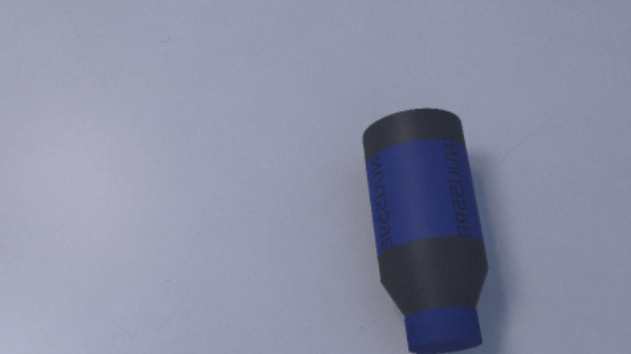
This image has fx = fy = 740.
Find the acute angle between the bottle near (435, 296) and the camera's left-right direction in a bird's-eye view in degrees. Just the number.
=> 85
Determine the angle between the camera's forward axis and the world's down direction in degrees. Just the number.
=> 24
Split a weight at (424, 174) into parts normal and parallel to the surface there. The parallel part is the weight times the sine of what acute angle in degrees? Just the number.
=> 6
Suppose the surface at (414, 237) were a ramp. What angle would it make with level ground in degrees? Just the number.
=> 27
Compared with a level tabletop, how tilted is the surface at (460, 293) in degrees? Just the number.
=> 34
